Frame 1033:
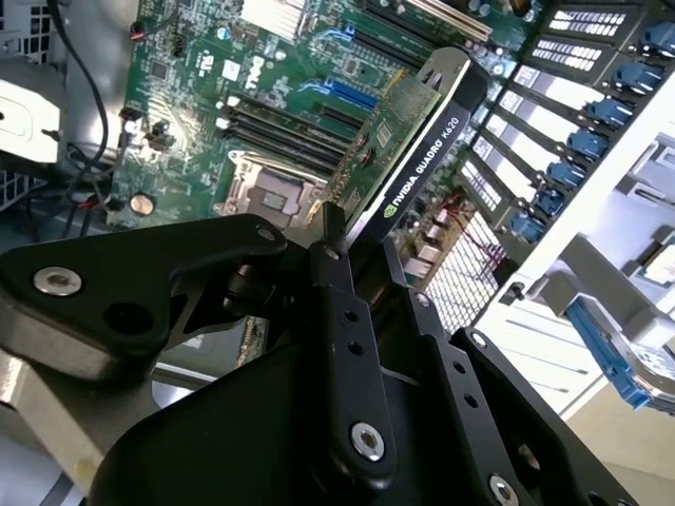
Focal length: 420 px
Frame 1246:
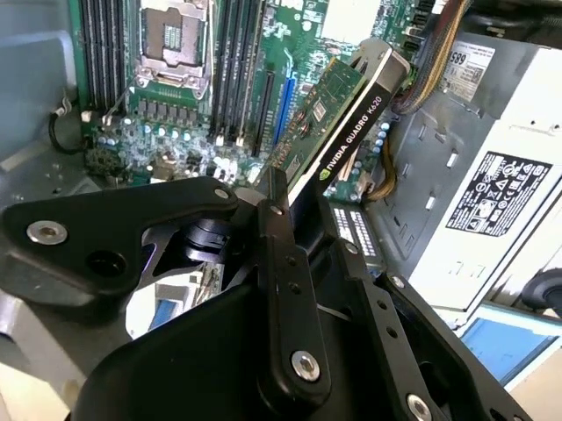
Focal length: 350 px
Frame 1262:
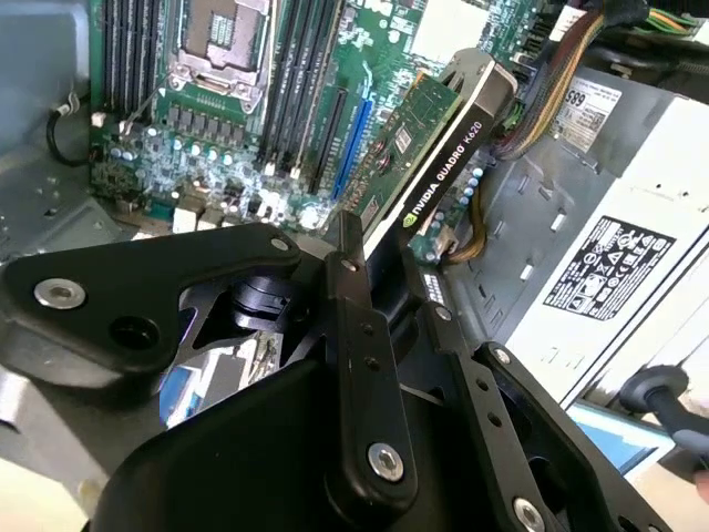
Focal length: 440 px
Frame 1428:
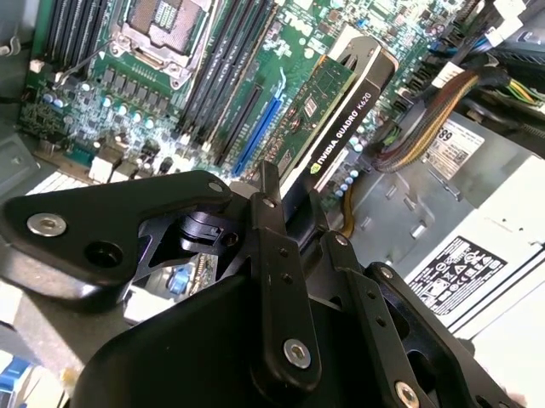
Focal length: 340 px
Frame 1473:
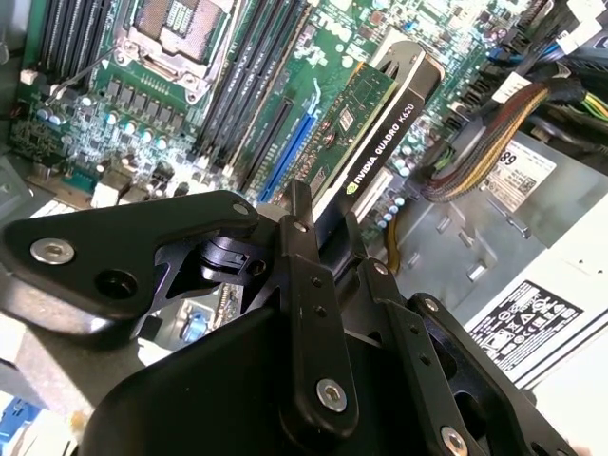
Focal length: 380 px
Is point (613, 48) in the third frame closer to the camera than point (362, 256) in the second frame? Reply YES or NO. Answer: NO
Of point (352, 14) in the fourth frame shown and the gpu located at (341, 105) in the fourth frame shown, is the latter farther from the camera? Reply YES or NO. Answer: NO
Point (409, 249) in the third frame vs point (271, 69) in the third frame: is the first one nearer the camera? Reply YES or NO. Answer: YES
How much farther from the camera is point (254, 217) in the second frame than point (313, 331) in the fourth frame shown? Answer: 1.8 in
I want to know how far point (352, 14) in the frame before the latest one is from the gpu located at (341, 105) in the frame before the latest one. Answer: about 8.0 in
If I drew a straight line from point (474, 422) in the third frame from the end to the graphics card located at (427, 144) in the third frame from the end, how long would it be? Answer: about 3.3 in
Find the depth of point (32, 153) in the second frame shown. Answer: about 11.4 in
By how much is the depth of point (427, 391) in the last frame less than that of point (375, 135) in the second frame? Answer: 11.8 in
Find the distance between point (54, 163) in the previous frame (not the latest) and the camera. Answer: about 12.3 in
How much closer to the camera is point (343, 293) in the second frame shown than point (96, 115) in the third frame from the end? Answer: 9.1 in
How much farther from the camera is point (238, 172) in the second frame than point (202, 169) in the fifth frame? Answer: 2.9 in
